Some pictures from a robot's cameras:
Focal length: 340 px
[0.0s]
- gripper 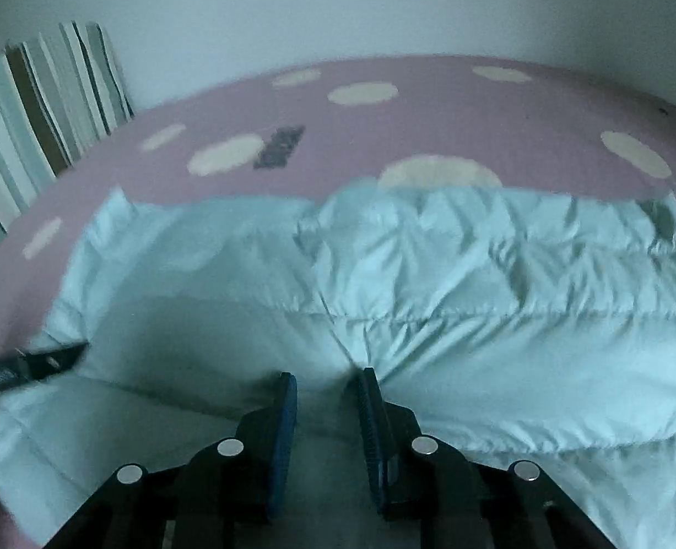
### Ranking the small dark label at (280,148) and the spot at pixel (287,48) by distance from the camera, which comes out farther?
The spot at pixel (287,48).

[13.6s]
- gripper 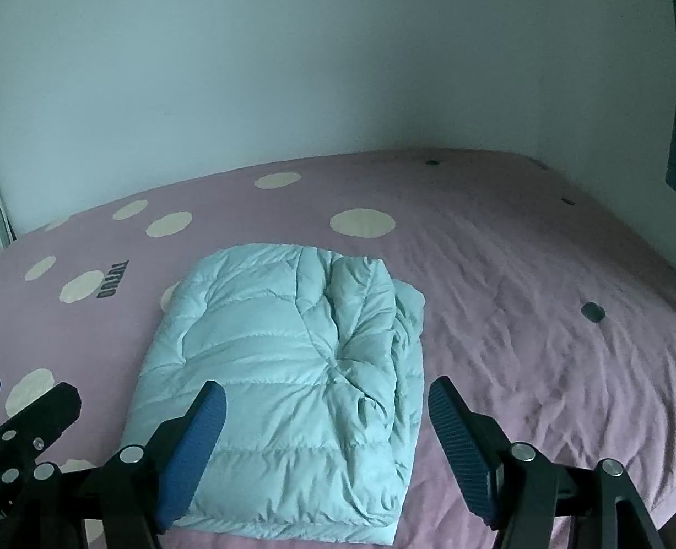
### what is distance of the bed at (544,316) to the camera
35.2 cm.

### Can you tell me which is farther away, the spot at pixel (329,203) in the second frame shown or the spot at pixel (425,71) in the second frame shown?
The spot at pixel (425,71) in the second frame shown.

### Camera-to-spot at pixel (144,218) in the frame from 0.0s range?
23.1 cm.

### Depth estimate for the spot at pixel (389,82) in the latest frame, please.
77.5 cm.

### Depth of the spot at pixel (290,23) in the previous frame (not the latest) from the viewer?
61.6 cm.

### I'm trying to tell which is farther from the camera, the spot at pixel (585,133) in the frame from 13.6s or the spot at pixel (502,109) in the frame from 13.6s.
The spot at pixel (502,109) in the frame from 13.6s.

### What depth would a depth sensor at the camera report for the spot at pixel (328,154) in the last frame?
87.6 cm.

